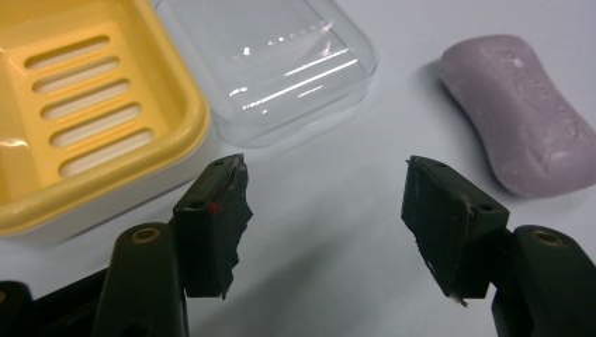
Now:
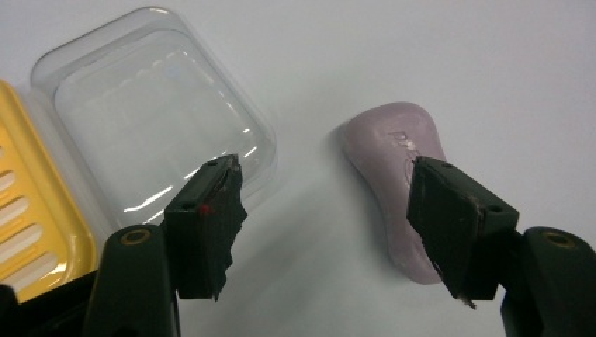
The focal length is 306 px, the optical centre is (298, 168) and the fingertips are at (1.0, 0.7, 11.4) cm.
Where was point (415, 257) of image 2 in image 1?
[529, 162]
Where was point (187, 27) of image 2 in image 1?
out of view
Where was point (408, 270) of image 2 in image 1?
[520, 178]
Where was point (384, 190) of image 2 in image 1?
[482, 108]
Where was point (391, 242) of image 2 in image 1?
[494, 154]
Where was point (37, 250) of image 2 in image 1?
[135, 124]
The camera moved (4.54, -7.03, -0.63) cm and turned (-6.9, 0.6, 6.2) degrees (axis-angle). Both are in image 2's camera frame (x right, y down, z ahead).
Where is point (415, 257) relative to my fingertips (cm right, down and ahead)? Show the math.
Match in image 1: (529, 162)
Lens distortion: small
With the camera's turn undone = (529, 162) rotated by (6.9, -0.6, -6.2) degrees = (523, 100)
Parallax in y = 100 - 257 = -157 px
Pixels from centre = 100 - 168 = -68 px
Depth = (focal length * move down - pixels from centre * move ahead) / parallax = (306 * (-7.03) - (-68) * (-0.63)) / (-157) = (-2151.18 - 42.84) / (-157) = -2194.02 / (-157) = 14.0 cm
Right of the camera = (x - centre x) * depth / focal length = (415 - 298) * 14.0 / 306 = 5.4 cm
Down from the camera = (y - centre y) * depth / focal length = (257 - 168) * 14.0 / 306 = 4.1 cm
Offset = (right, down, depth) - fingertips = (5.4, 4.1, 14.0) - (1.0, 0.7, 11.4) = (4.4, 3.4, 2.6) cm
Between the fingers? no
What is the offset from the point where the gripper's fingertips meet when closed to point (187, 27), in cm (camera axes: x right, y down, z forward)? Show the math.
Match in image 1: out of view, so can't triangulate
Estimated depth: about 20.7 cm
Right of the camera: about -7.5 cm
Down from the camera: about -9.7 cm
Offset = (right, down, depth) - fingertips = (-7.5, -9.7, 20.7) - (1.0, 0.7, 11.4) = (-8.5, -10.4, 9.3) cm
Between the fingers? no
